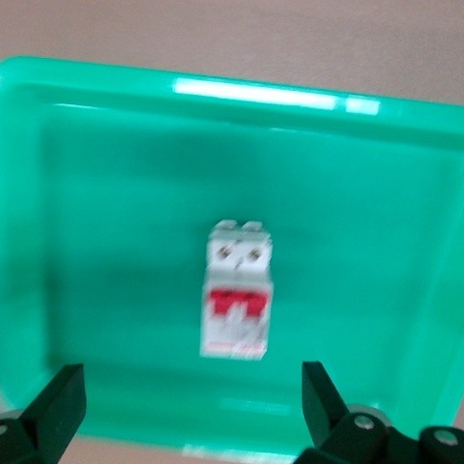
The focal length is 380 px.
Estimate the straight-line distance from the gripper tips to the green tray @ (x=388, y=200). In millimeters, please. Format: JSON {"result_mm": 170}
